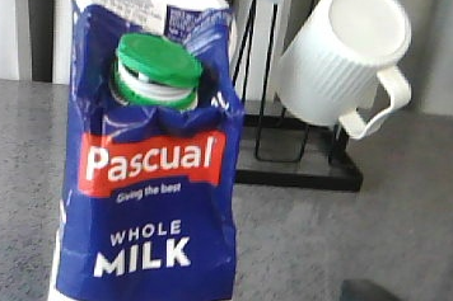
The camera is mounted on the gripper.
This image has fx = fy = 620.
Would the green round cap at column 152, row 56 need a longer hook than the white mug to pull it in to the camera?

no

Gust hitting the white mug on its outward-facing side: would it move left or right in the photo?

left

Is it wrong to say the white mug isn't to the right of the green round cap at column 152, row 56?

yes

Moving the green round cap at column 152, row 56 away from the photo's centre by pulling: which side is the puller on, left or right?

left

If the arm drove the camera straight at either of the green round cap at column 152, row 56 or the white mug at the same speed, which would leave more time to stop before impact?

the white mug

